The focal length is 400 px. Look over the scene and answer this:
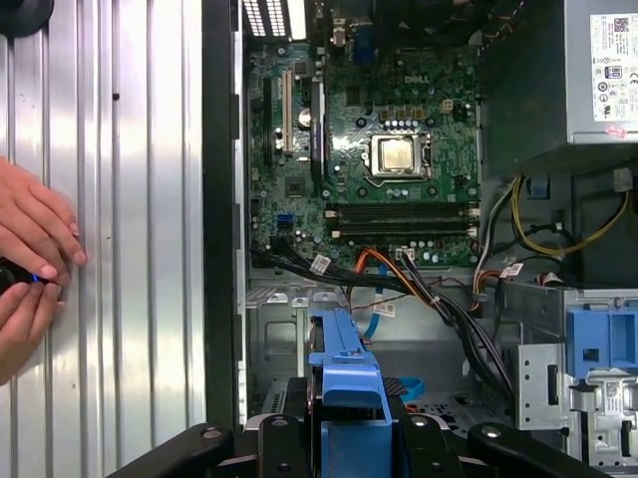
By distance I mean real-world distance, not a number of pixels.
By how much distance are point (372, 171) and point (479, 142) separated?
0.126m

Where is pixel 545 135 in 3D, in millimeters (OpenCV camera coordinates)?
(181, -86, 310)

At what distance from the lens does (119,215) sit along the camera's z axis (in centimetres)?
44.7

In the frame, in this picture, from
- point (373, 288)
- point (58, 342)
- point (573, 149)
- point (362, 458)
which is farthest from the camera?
point (58, 342)

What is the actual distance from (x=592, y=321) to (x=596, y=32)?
8.21 inches

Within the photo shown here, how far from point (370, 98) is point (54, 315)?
0.427 metres

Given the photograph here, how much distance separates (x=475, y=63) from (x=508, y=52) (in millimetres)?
60

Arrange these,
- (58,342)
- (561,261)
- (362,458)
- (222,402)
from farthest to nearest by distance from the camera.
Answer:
1. (58,342)
2. (561,261)
3. (222,402)
4. (362,458)

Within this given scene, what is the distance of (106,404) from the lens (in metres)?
0.441

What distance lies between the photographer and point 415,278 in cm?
37.6

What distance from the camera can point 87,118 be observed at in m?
0.449

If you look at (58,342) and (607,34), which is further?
(58,342)

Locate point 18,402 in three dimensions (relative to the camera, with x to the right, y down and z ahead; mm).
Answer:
(-338, 179, 442)

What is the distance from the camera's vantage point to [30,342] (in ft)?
1.323

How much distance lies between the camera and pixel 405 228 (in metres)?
0.418

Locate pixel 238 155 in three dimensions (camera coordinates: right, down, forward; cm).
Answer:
(-5.5, -6.2, 27.5)

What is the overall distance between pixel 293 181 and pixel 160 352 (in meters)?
0.242

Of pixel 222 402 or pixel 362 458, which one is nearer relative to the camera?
pixel 362 458

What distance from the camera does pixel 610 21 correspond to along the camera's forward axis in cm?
28.4

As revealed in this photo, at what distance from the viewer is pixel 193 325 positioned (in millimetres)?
443

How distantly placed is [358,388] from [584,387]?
243mm

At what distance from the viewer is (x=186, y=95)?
17.71 inches

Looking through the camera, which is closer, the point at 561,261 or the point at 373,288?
the point at 373,288
